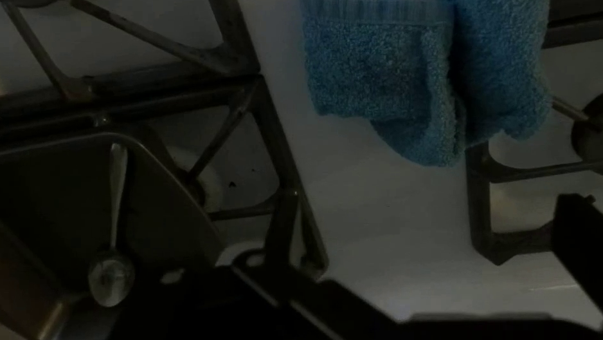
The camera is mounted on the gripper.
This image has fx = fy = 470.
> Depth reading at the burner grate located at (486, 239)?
16.9 in
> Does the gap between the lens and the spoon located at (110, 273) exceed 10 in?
Yes
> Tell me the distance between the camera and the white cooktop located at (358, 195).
16.7 in
